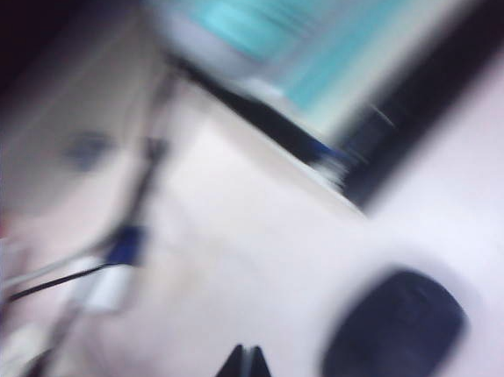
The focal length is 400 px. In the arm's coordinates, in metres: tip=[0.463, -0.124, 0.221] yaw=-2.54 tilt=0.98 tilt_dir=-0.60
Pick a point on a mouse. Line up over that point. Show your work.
Mouse: at (394, 337)
Where the gripper would land: (397, 357)
Gap right in the image ≈ 0.000 m
Gap up in the image ≈ 0.010 m
Image right, in the arm's axes = (cos(yaw), sin(yaw)) = (cos(-2.54), sin(-2.54)) = (-0.824, -0.566)
Image up, in the arm's axes = (-sin(yaw), cos(yaw)) = (0.566, -0.824)
Move = gap right × image right + gap up × image up = 0.000 × (-0.824, -0.566) + 0.010 × (0.566, -0.824) = (0.006, -0.008) m
Goal = tip + move = (0.463, -0.124) + (0.006, -0.008) = (0.469, -0.132) m
Length of the move = √(0.006² + (-0.008)²) = 0.010 m
Lined up before the move (within 0.02 m)? 0.010 < 0.02, so yes
